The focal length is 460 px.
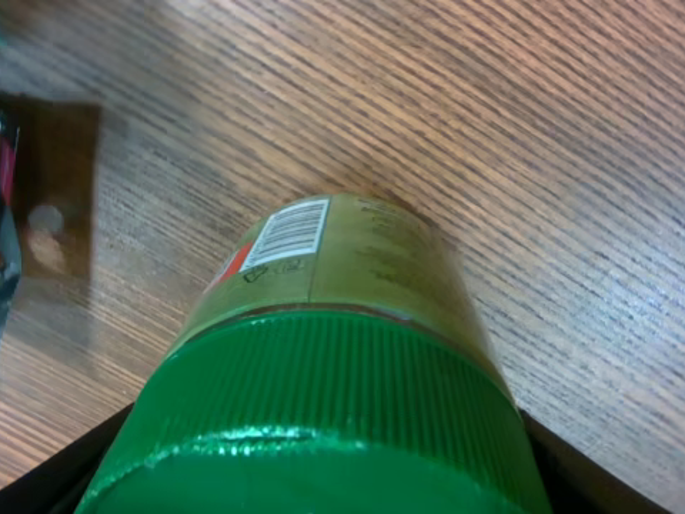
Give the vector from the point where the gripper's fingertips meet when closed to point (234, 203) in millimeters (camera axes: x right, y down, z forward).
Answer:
(-26, -49, 33)

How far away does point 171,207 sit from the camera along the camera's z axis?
0.427 ft

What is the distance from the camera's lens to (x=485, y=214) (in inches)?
4.84

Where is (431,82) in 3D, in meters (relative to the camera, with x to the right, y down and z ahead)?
(0.021, -0.042, 0.111)

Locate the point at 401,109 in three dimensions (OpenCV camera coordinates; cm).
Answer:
(1.4, -3.6, 11.4)

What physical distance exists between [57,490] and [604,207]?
0.419 feet

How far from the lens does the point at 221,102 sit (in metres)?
0.117

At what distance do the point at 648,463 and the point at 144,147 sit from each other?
0.182 m

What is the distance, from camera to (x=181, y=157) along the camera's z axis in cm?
12.4

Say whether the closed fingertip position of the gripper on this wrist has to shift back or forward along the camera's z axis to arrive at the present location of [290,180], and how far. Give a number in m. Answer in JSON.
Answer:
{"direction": "forward", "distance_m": 0.029}

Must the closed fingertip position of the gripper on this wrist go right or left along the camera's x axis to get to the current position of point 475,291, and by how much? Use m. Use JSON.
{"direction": "right", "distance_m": 0.042}

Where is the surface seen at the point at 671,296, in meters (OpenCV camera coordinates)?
(0.088, 0.011, 0.127)

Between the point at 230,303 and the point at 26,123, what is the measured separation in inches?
3.80

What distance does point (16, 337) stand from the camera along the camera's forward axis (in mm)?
156

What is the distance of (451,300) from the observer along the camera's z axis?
8.4cm

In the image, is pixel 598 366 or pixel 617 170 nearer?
pixel 617 170

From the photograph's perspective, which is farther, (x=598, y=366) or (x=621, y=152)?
(x=598, y=366)

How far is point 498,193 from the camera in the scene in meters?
0.120

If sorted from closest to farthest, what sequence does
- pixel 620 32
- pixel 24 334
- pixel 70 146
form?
pixel 620 32 → pixel 70 146 → pixel 24 334

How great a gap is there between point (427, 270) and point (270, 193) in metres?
0.055

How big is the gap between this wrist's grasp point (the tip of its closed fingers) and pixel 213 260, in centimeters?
6.3

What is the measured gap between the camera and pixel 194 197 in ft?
0.421

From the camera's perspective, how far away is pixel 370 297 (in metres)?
0.070

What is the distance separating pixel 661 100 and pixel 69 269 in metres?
0.168

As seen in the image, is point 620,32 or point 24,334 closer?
point 620,32

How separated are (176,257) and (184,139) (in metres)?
0.036

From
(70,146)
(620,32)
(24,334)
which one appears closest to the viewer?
(620,32)
